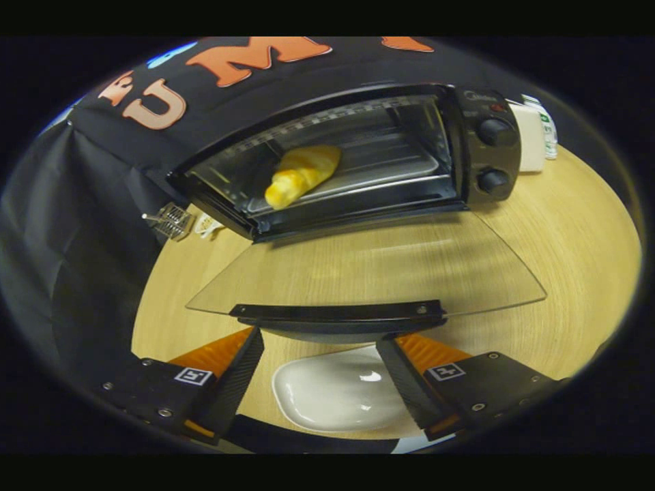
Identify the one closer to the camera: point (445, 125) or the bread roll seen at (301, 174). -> point (445, 125)
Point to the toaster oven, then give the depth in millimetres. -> (353, 157), 271 mm
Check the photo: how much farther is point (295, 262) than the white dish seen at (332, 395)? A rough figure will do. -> 130 mm
